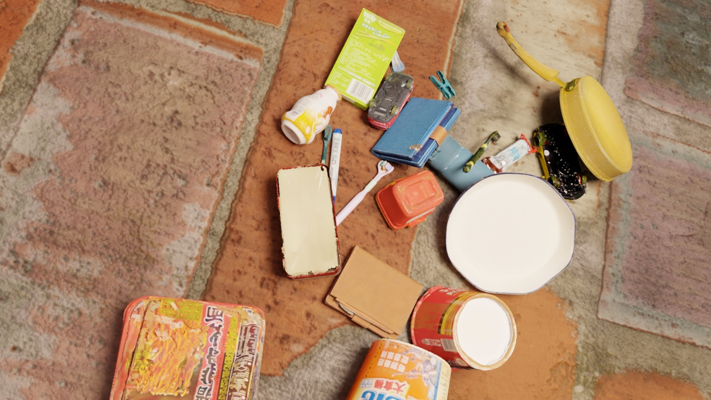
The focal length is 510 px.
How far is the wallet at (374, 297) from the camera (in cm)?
80.5
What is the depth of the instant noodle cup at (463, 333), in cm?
78.0
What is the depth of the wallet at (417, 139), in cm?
85.9
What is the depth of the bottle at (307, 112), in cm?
83.1
